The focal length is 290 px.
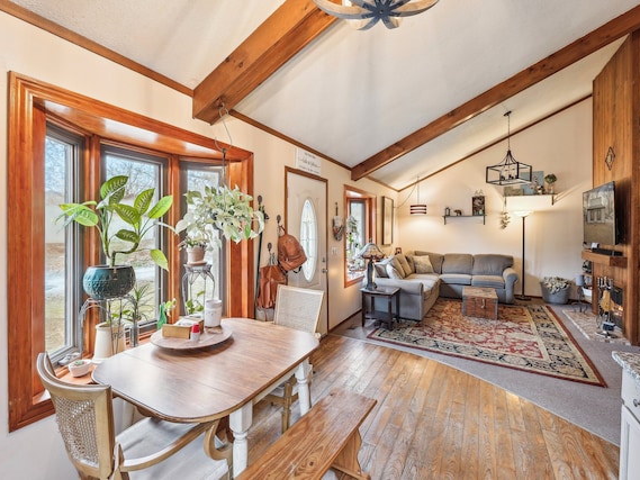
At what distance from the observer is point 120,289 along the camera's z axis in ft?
4.88

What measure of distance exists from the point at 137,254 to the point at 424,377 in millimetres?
2672

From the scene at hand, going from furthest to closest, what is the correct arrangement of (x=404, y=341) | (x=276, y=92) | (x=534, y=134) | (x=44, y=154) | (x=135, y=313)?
(x=534, y=134) > (x=404, y=341) > (x=276, y=92) > (x=135, y=313) > (x=44, y=154)

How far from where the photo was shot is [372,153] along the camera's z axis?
13.6ft

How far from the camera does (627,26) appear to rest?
295cm

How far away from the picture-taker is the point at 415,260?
6.17 m

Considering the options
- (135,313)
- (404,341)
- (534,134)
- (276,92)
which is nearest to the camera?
(135,313)

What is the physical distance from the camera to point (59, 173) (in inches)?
64.6

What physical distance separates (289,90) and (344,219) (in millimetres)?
2262

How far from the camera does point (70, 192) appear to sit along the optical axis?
169 centimetres

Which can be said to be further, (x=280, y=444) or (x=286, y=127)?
(x=286, y=127)

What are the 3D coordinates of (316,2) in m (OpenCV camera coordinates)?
(-0.01, -0.99, 1.21)

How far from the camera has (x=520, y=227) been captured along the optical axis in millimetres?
6037

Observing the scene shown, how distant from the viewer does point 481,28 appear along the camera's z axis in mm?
2354

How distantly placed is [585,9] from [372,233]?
3.84m

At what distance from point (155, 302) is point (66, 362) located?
1.96ft

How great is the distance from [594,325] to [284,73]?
17.2 feet

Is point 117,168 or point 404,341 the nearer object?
point 117,168

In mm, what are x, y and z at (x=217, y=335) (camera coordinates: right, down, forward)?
(-594, 555, 1676)

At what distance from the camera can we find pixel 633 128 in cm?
337

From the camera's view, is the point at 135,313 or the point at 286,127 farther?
the point at 286,127

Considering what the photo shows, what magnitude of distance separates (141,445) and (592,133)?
7467 mm

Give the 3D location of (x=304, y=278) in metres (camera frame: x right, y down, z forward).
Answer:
(-0.18, 0.45, 3.37)
